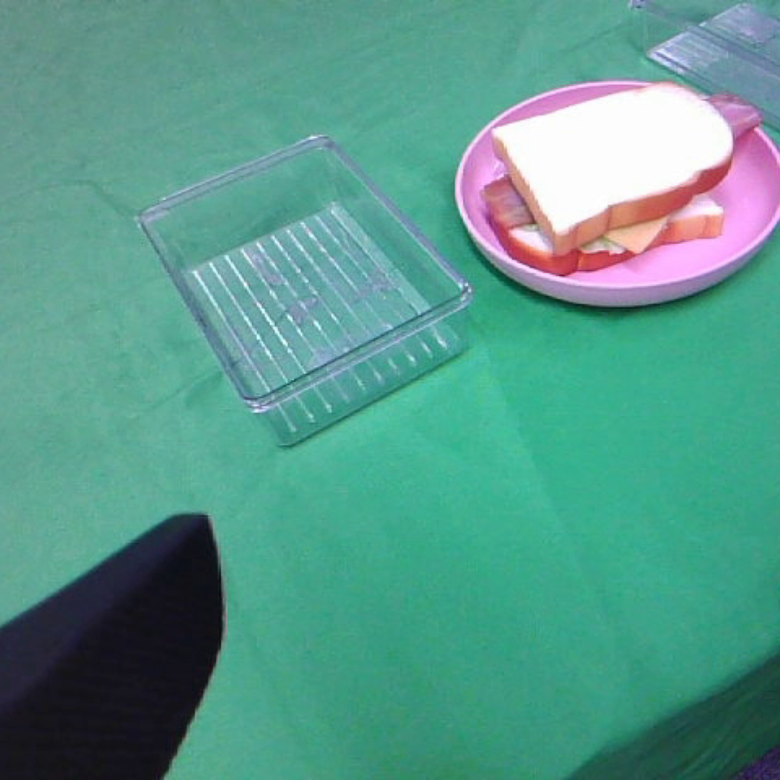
[request] how far left-right is the white bread slice @ (613,161) relative to the hand
[reply] 7.5 centimeters to the right.
[request] Is the tool tip left of the round pink plate @ (671,272)? Yes or no?
[reply] Yes.
[request] Vertically, in the tool's frame, how far is it from the tool tip's line to the white bread slice @ (613,161)?
[reply] 0.8 centimeters up.
[request] if the hand moves 70 centimeters straight ahead, does it still fall short of the round pink plate @ (671,272)
Yes or no?
[reply] No.
